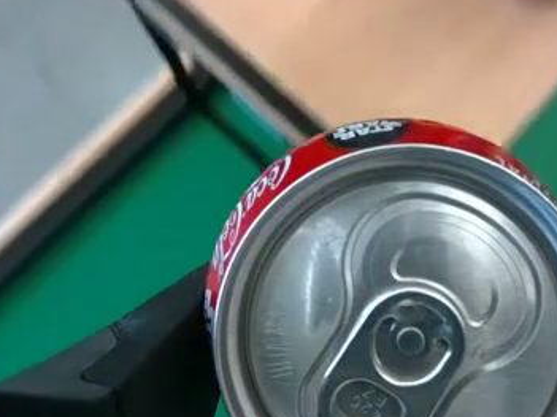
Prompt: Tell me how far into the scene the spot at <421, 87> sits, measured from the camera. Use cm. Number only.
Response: 24.5

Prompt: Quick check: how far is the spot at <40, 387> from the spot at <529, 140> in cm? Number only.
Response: 39.0

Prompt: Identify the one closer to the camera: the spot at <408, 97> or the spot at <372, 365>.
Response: spot at <372, 365>

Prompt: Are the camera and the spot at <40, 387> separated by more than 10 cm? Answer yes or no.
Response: No

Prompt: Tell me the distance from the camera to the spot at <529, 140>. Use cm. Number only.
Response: 37.5

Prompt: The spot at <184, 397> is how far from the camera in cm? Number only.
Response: 8.1

